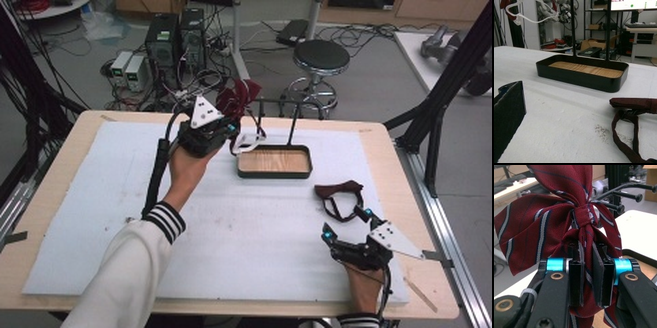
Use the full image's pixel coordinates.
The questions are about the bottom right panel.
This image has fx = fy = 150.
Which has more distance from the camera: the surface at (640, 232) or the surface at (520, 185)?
the surface at (520, 185)
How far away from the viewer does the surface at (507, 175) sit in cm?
161 cm
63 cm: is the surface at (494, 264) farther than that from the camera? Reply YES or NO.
YES
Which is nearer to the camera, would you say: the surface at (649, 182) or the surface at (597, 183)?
the surface at (649, 182)
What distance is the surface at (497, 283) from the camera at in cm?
131 cm
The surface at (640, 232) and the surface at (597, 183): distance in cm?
209 cm
